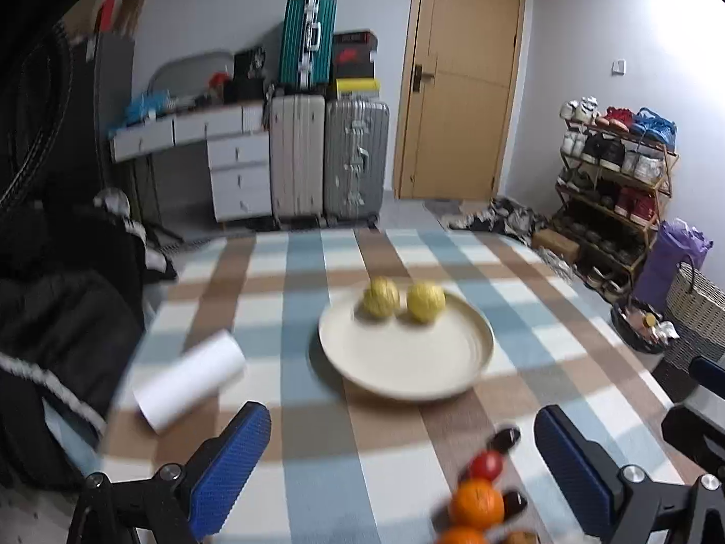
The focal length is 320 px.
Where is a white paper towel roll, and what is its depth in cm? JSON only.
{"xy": [214, 360], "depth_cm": 31.0}
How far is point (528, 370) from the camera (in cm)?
40.6
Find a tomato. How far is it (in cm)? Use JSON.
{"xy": [488, 464], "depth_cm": 26.2}
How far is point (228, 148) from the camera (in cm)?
151.2
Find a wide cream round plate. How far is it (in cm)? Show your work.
Location: (397, 357)
Edges: (320, 321), (489, 360)
Span in the image = √((489 − 320)² + (360 − 321)²) = 173 px
Real span ≈ 22.9 cm
Distance from the camera = focal length × real span / span in the image = 320 × 22.9 / 173 = 42.4 cm
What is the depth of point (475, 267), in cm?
62.8
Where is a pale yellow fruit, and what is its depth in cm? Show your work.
Location: (425, 297)
Edges: (411, 315), (438, 286)
Span in the image = √((438 − 411)² + (315 − 286)²) = 40 px
Real span ≈ 5.6 cm
Distance from the camera = focal length × real span / span in the image = 320 × 5.6 / 40 = 44.8 cm
